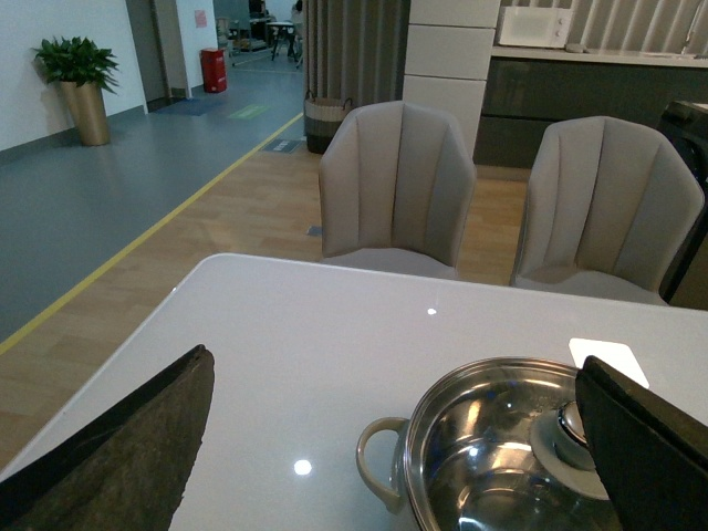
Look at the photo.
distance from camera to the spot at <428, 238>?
1.49 m.
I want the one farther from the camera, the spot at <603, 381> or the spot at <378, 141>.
The spot at <378, 141>.
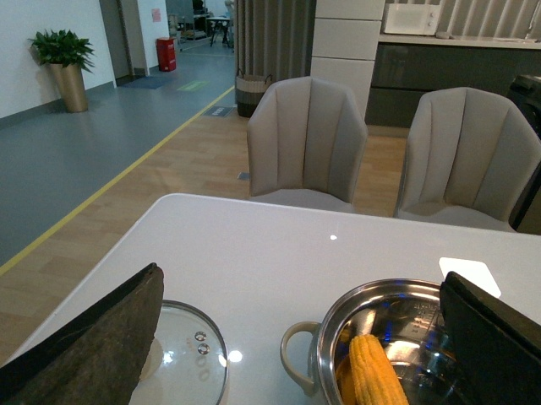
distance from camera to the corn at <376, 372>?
0.33 m.
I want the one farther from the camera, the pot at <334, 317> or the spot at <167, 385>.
The spot at <167, 385>.
